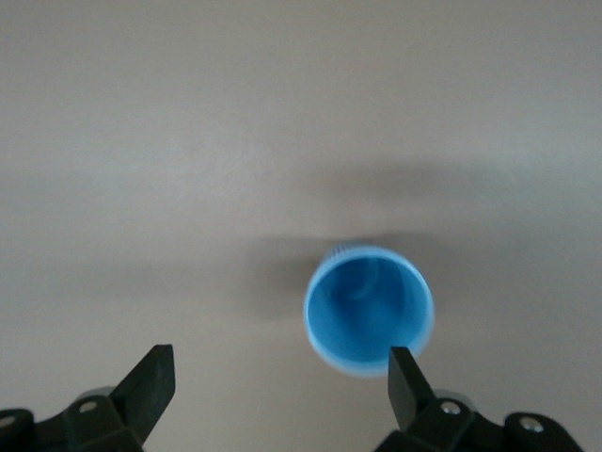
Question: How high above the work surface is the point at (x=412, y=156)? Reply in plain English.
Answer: Its height is 0.0 centimetres.

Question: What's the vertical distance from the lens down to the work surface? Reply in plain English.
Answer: It's 32.5 centimetres up.

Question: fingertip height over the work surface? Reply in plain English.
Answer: The drop is 17.1 centimetres.

